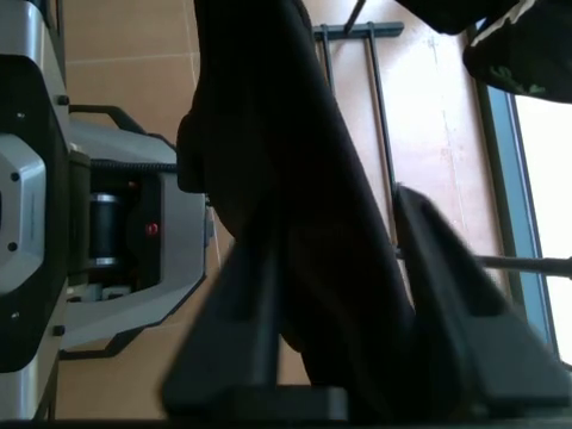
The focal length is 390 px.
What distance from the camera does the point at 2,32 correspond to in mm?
346

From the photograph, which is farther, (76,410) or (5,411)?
(76,410)

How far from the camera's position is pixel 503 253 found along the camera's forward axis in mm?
1336

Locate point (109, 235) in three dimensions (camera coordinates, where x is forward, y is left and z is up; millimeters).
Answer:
(956, 422, -50)

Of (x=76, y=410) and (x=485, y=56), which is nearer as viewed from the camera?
(x=485, y=56)

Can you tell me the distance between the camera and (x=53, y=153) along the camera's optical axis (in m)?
0.38

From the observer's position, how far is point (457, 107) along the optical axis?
1.35 meters

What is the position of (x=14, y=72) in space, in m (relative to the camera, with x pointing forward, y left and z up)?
(0.357, 0.241, 0.127)

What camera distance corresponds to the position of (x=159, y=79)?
1203mm

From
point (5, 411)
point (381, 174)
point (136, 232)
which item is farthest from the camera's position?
point (381, 174)

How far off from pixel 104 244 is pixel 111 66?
57.8cm

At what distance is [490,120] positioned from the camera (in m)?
1.33

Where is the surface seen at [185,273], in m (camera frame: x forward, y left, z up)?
(0.949, 0.239, -0.142)

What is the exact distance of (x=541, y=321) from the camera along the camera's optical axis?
1290 mm

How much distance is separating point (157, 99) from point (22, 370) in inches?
39.45

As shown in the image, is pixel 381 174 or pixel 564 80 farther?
pixel 381 174

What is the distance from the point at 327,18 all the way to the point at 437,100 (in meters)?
0.49

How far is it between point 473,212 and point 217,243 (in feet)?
2.94

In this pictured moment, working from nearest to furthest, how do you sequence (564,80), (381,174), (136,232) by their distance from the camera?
(564,80)
(136,232)
(381,174)

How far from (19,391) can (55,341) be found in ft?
0.20

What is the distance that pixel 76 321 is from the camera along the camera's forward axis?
90.2 centimetres

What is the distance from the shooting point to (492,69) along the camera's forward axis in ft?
2.10

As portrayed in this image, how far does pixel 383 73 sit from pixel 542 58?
0.83 meters
